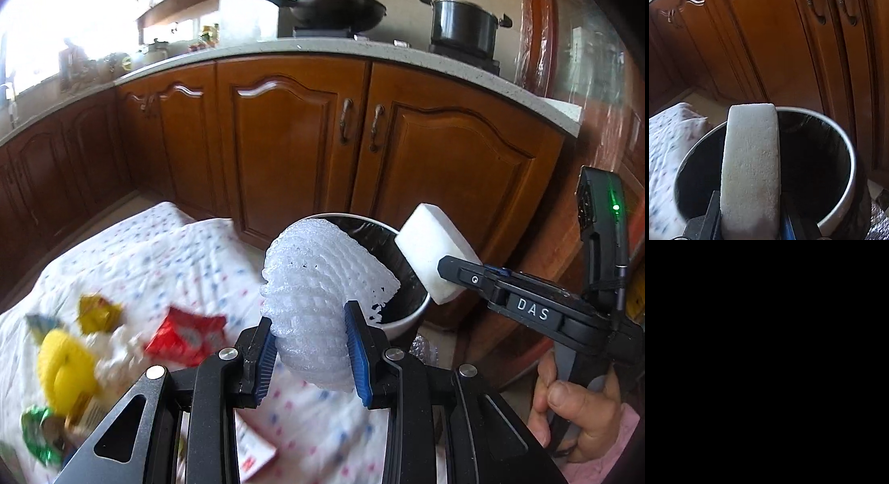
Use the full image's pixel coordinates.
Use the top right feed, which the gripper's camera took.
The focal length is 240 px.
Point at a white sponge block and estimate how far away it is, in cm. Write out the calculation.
Location: (750, 172)
Endpoints: (720, 186), (780, 184)
Apparent size = √((780 − 720)² + (186 − 184)²) = 60 px
Physical size ≈ 2.8 cm
Distance = focal length × physical size ÷ apparent size = 240 × 2.8 ÷ 60 = 11.2 cm
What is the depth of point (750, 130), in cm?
12.9
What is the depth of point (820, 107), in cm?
65.1
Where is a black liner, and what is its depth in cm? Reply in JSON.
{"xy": [837, 149], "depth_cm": 25.9}
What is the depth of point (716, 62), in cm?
102.6
